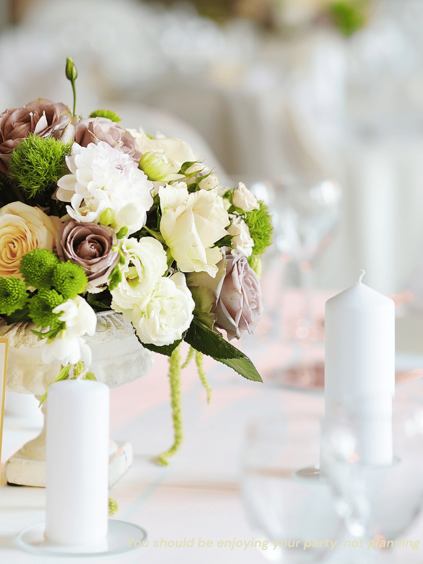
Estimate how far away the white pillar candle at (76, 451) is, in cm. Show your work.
Edges: (79, 378), (75, 544)
True span ≈ 13.3 cm
Apparent span = √((79 - 75)² + (544 - 378)²) = 166 px
Focal length ≈ 2420 px
Distance = focal length · true span / apparent span = 2420 · 13.3 / 166 = 193.9 cm
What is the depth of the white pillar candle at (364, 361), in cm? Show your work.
Edges: (359, 278), (359, 462)
True span ≈ 15.5 cm
Apparent span = 462 - 278 = 184 px
Distance = focal length · true span / apparent span = 2420 · 15.5 / 184 = 203.9 cm
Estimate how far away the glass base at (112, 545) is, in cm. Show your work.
Edges: (15, 542), (146, 534)
True span ≈ 10.7 cm
Apparent span = √((146 - 15)² + (542 - 534)²) = 131 px
Distance = focal length · true span / apparent span = 2420 · 10.7 / 131 = 197.7 cm
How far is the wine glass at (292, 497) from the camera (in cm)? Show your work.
Edges: (271, 414), (304, 562)
True span ≈ 11.3 cm
Apparent span = √((304 - 271)² + (562 - 414)²) = 152 px
Distance = focal length · true span / apparent span = 2420 · 11.3 / 152 = 179.9 cm
